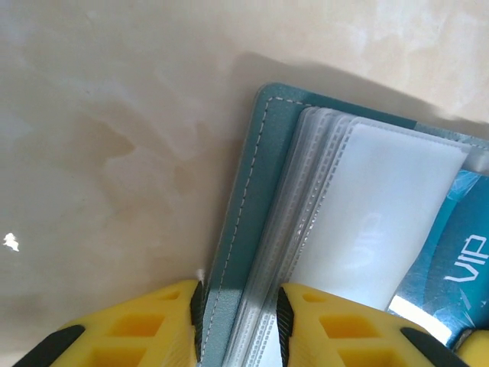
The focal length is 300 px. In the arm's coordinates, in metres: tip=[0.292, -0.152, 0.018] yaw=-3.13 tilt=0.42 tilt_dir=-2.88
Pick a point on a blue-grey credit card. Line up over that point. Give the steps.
Blue-grey credit card: pixel (442, 294)
Where the gripper would land: (240, 293)
Offset right in the picture ≈ 0.083 m
Offset up in the picture ≈ -0.018 m
Picture right, in the arm's axes = (cos(yaw), sin(yaw)) = (cos(-3.13), sin(-3.13)) = (-1.000, -0.012)
Picture up, in the arm's axes = (-sin(yaw), cos(yaw)) = (0.012, -1.000)
Move = offset right · picture right + offset up · picture up = 0.083 · (-1.000, -0.012) + (-0.018) · (0.012, -1.000) = (-0.083, 0.017) m
New position = tip + move = (0.292, -0.152) + (-0.083, 0.017) = (0.209, -0.135) m
Length of the move = √((-0.083)² + 0.017²) = 0.085 m
Lined up before moving (within 0.02 m)? 0.085 ≥ 0.02, so no
